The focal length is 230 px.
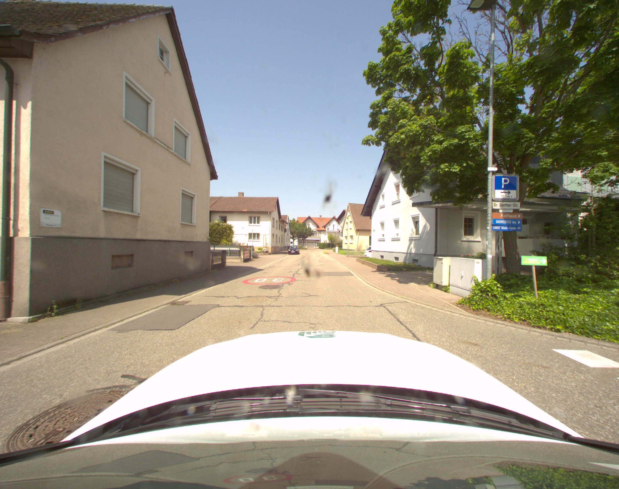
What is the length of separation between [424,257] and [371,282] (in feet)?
22.0

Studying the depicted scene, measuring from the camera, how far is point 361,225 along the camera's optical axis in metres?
41.9

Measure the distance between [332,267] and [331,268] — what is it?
54 centimetres

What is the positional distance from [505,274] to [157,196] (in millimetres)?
12477

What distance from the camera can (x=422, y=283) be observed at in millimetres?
8783

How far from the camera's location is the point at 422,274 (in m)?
11.3

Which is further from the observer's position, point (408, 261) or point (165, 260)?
point (408, 261)

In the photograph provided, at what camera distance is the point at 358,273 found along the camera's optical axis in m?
11.8

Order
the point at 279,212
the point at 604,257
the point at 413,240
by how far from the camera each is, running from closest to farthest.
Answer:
the point at 604,257 < the point at 413,240 < the point at 279,212

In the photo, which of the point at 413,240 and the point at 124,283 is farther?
the point at 413,240

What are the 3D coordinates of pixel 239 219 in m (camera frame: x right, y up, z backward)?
(-10.97, 3.53, -34.42)

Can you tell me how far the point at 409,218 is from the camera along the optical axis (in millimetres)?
15493

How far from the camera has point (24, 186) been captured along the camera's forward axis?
4.62 meters

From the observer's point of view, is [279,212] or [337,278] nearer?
[337,278]

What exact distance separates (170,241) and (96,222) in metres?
3.19

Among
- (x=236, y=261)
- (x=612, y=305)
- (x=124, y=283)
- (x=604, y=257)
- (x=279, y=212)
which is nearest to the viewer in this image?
(x=612, y=305)

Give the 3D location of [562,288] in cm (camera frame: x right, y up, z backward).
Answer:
(659, -118, -613)

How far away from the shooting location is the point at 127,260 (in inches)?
280

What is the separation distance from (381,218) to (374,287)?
1237 centimetres

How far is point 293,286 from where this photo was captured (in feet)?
28.1

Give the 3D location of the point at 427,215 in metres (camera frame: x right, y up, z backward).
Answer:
(6.76, 1.65, -13.81)

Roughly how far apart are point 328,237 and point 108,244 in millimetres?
69984

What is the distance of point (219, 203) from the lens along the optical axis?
36.3m
